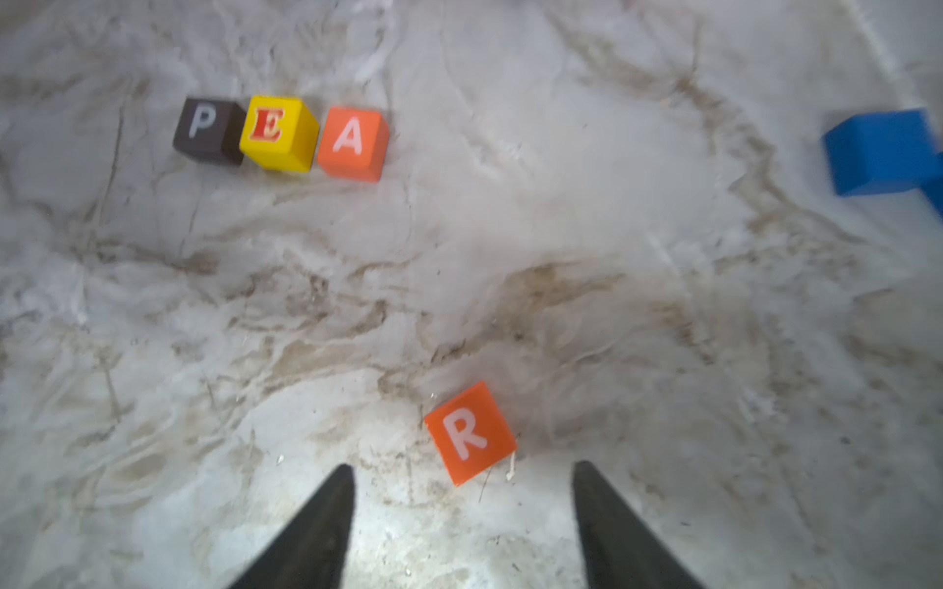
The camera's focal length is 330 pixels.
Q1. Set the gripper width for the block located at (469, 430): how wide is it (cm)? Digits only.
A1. 3.1

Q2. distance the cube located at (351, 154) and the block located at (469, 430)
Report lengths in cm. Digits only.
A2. 13.7

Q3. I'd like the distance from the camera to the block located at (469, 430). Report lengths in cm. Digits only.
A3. 14.0

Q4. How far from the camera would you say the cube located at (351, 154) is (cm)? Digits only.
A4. 16.8

